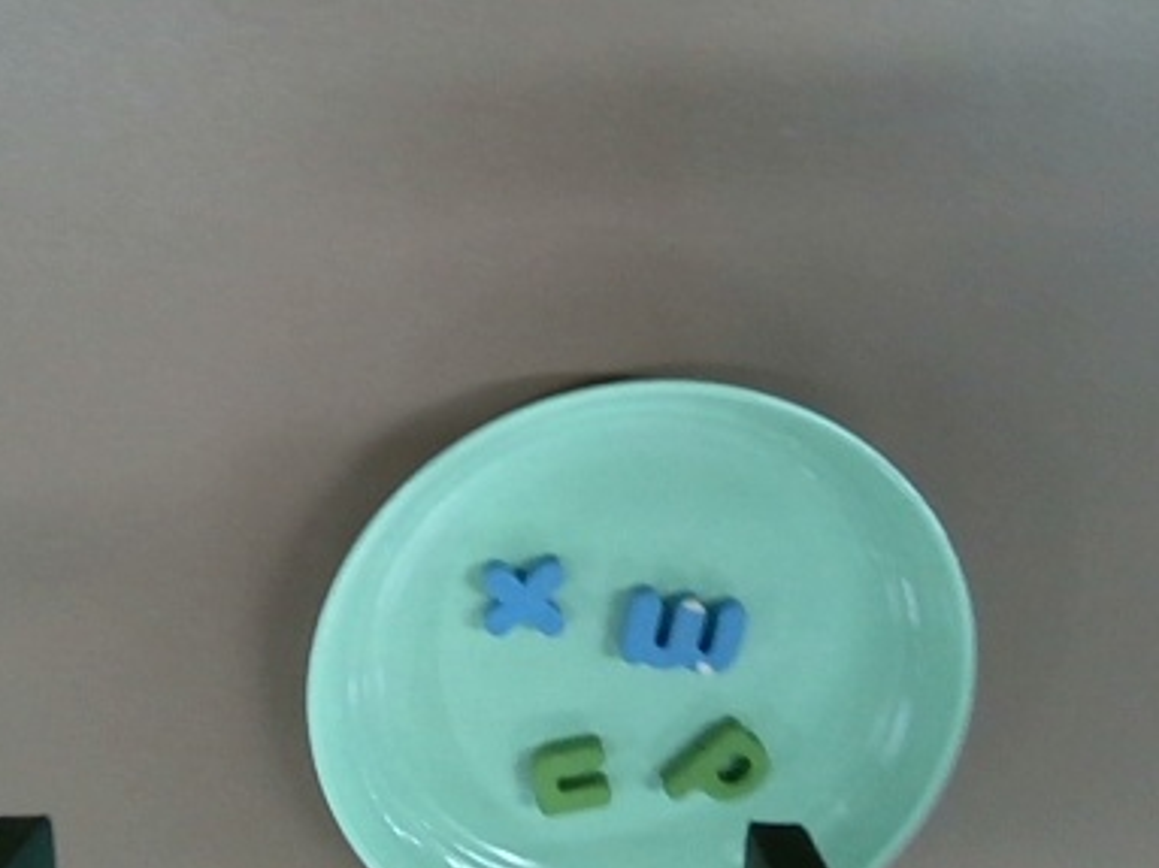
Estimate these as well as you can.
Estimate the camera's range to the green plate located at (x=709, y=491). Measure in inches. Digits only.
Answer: 14.0
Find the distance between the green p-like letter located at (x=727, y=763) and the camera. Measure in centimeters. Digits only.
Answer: 38.5
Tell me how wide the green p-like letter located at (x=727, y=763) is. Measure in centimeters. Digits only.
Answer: 2.7
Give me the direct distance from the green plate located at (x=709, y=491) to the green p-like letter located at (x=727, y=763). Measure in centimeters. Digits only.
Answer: 9.6
